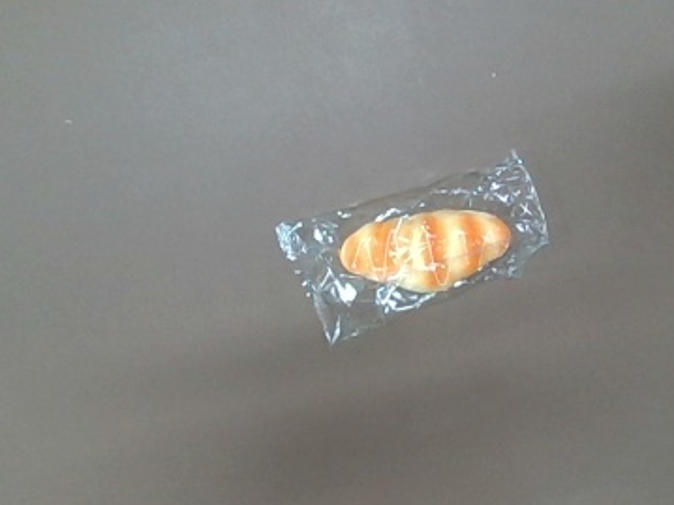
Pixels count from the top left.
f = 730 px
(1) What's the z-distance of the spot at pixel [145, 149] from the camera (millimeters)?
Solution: The range from the camera to the spot at pixel [145, 149] is 580 mm.
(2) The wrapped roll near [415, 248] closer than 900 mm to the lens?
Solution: yep
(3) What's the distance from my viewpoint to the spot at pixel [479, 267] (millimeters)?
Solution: Seen from the camera, the spot at pixel [479, 267] lies at a depth of 565 mm.
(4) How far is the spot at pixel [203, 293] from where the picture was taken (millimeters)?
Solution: In camera coordinates, the spot at pixel [203, 293] has a depth of 595 mm.
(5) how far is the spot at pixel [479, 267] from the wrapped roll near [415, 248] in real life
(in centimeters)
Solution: In the real scene, the wrapped roll near [415, 248] and the spot at pixel [479, 267] are separated by 5.3 cm, point to point.
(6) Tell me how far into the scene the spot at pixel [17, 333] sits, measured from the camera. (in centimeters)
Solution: The camera sees the spot at pixel [17, 333] at a depth of 60.3 cm.
